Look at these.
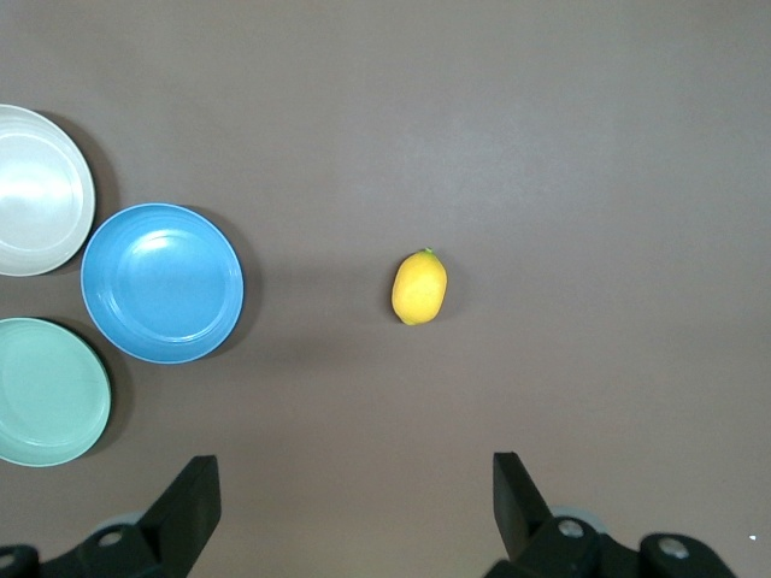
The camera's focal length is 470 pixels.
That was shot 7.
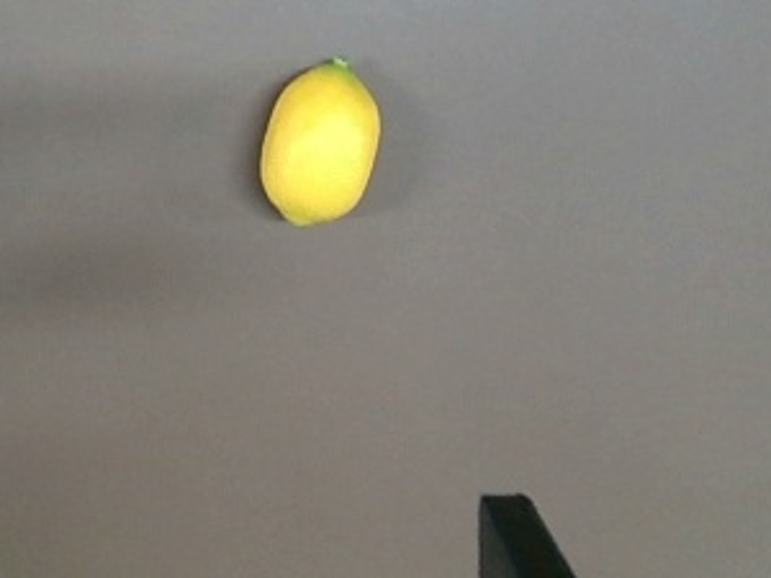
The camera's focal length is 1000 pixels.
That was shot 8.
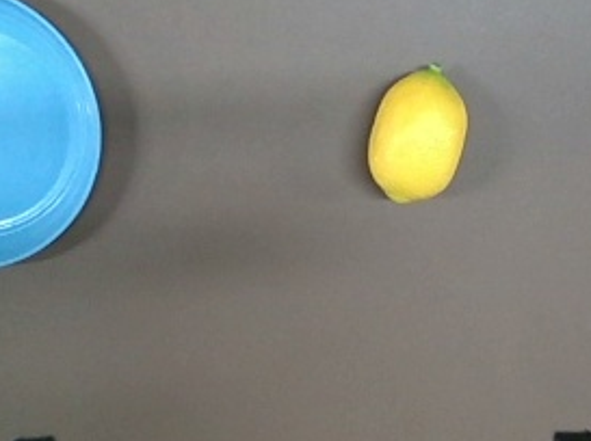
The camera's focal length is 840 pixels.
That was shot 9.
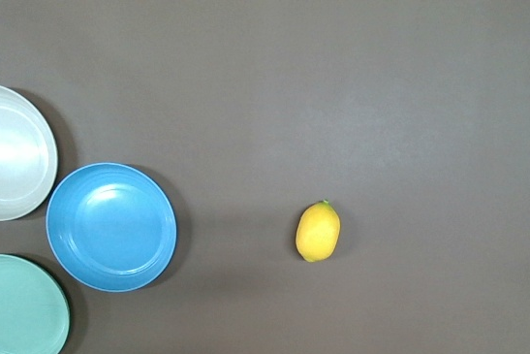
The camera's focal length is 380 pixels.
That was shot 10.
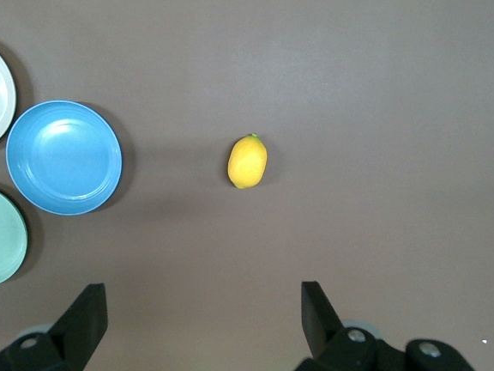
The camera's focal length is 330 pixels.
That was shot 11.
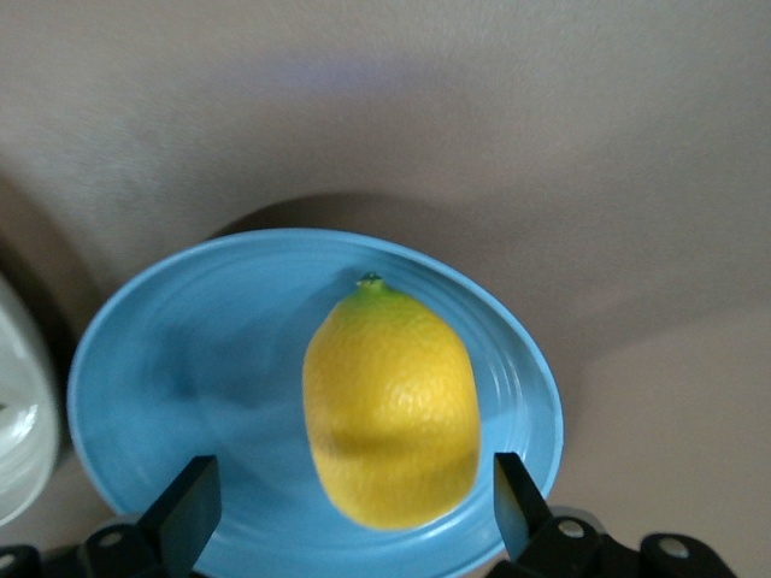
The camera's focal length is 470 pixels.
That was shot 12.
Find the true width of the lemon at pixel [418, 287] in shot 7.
Roughly 61mm.

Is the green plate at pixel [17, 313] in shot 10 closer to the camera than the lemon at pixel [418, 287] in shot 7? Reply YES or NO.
NO.

